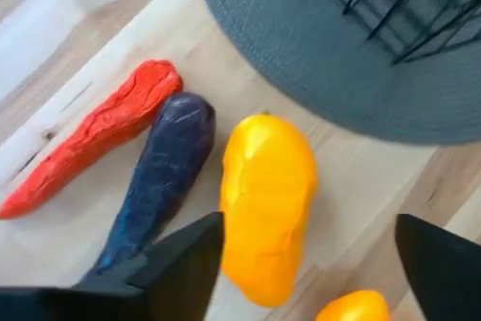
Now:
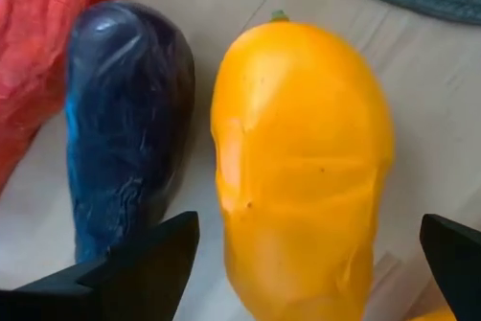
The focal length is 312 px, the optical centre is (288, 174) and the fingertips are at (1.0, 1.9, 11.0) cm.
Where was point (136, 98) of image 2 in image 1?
[189, 138]
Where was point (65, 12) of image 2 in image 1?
[160, 93]
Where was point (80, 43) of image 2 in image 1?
[169, 107]
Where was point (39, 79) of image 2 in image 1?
[130, 122]
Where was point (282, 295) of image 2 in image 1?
[249, 250]
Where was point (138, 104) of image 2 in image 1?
[189, 141]
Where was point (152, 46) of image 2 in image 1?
[204, 115]
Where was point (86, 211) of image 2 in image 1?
[138, 196]
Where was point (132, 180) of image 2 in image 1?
[172, 182]
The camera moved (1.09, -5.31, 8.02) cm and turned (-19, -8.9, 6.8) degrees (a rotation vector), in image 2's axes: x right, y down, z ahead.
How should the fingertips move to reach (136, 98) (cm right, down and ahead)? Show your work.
Same point in image 1: (189, 138)
Lens distortion: small
Without the rotation = (189, 138) rotated by (19, 8.9, -6.8) degrees = (224, 39)
Shift in x = 224 − 136 = 88 px
Pixels from centre = 224 − 288 = -64 px
Depth = (focal length × move right − pixels from centre × move ahead) ÷ shift = (312 × 1.09 − (-64) × 8.02) ÷ 88 = (340.08 − (-513.28)) ÷ 88 = 853.36 ÷ 88 = 9.7 cm
Right of the camera = (x − centre x) × depth ÷ focal length = (136 − 288) × 9.7 ÷ 312 = -4.7 cm
Down from the camera = (y − centre y) × depth ÷ focal length = (98 − 174) × 9.7 ÷ 312 = -2.4 cm
From the fingertips = (right, down, depth) − fingertips = (-4.7, -2.4, 9.7) − (1.0, 1.9, 11.0) = (-5.7, -4.3, -1.3) cm
Is that point where the fingertips would close? no
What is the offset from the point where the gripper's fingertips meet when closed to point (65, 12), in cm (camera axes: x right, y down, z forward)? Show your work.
Same point in image 1: (160, 93)
Lens distortion: small
Without the rotation = (160, 93) rotated by (19, 8.9, -6.8) degrees = (184, -8)
Shift in x = 184 − 65 = 119 px
Pixels from centre = 184 − 288 = -104 px
Depth = (focal length × move right − pixels from centre × move ahead) ÷ shift = (312 × 1.09 − (-104) × 8.02) ÷ 119 = (340.08 − (-834.08)) ÷ 119 = 1174.16 ÷ 119 = 9.9 cm
Right of the camera = (x − centre x) × depth ÷ focal length = (65 − 288) × 9.9 ÷ 312 = -7.1 cm
Down from the camera = (y − centre y) × depth ÷ focal length = (12 − 174) × 9.9 ÷ 312 = -5.1 cm
From the fingertips = (right, down, depth) − fingertips = (-7.1, -5.1, 9.9) − (1.0, 1.9, 11.0) = (-8.1, -7.0, -1.1) cm
Is that point where the fingertips would close? no
